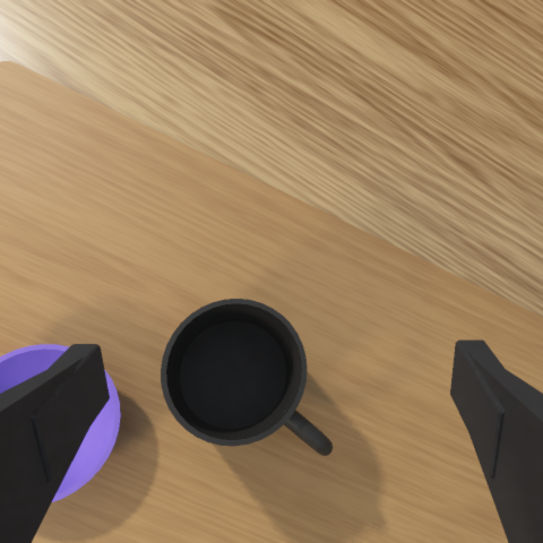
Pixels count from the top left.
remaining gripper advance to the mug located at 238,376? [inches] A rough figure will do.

6 inches

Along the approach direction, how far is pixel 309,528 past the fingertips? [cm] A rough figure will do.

12 centimeters

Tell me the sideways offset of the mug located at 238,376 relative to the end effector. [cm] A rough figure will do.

4 centimeters to the left

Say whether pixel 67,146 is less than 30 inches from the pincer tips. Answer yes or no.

yes

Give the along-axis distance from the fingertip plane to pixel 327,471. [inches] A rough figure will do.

5 inches

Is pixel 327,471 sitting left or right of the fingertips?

right

